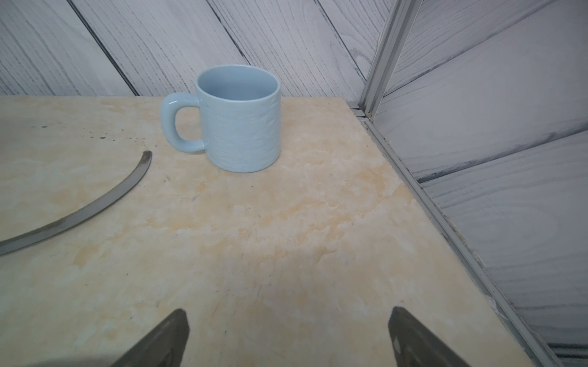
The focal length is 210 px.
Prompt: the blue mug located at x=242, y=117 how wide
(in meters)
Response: 0.118 meters

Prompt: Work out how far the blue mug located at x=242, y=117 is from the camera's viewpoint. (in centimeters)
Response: 19.8 centimeters

